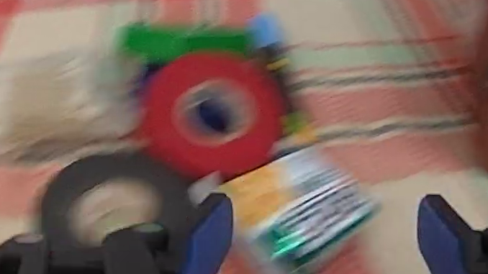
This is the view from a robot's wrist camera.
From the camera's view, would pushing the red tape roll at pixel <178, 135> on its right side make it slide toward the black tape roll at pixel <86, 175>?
yes
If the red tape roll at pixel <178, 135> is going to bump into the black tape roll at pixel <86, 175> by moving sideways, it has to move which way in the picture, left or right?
left
